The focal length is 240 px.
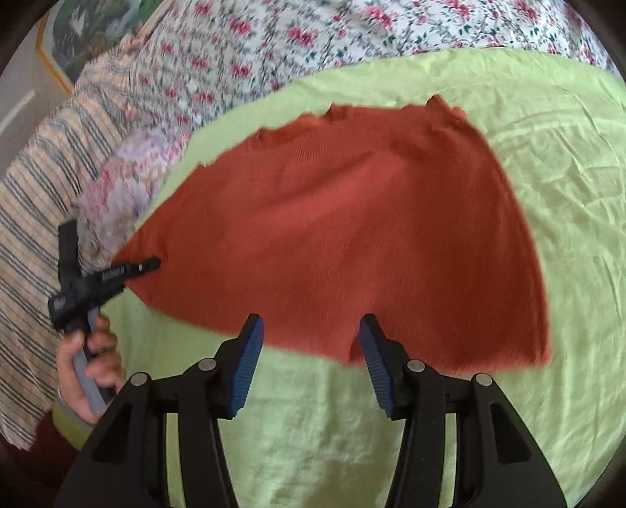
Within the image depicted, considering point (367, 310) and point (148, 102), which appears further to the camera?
point (148, 102)

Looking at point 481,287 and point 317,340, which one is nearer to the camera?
point 481,287

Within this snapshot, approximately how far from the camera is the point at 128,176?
481mm

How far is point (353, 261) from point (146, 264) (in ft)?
0.816

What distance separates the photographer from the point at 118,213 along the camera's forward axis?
18.69 inches

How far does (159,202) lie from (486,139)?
62.8 centimetres

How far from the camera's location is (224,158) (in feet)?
1.188

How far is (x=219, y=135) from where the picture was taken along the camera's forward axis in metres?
0.448

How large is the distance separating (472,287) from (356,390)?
9.8 cm

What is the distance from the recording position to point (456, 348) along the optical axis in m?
0.113

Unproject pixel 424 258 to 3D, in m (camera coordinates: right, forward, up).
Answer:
(0.078, 0.152, -0.001)

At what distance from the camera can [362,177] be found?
0.217 metres

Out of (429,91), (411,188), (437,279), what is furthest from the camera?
(429,91)

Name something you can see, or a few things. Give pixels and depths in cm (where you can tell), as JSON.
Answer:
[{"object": "orange-red knitted garment", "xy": [344, 234], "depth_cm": 19.5}, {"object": "light green sheet", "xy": [567, 164]}, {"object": "floral cover", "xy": [313, 35]}]

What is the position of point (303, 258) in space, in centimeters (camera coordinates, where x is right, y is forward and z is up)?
(-0.6, 20.1, -0.1)

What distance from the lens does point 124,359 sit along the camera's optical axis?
0.858 ft

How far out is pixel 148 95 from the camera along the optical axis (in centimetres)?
43.8

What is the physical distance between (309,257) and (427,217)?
9.9 centimetres
